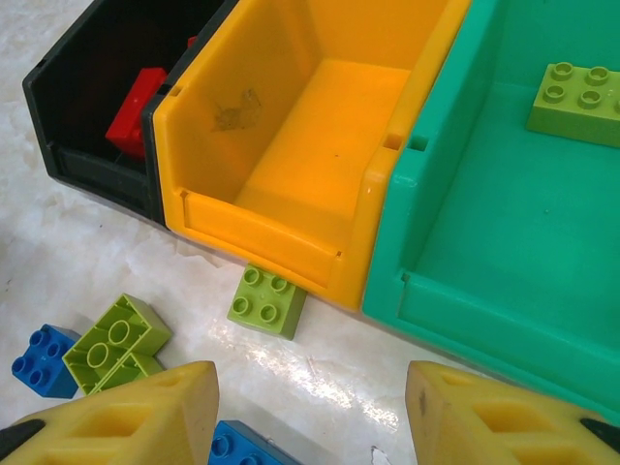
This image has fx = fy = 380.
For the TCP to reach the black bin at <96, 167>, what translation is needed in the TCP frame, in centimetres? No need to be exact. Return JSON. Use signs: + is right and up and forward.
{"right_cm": -14, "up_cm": 1, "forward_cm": 17}
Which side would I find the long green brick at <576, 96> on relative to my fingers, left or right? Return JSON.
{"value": "right"}
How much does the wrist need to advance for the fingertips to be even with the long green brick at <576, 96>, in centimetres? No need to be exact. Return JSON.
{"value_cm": 14}
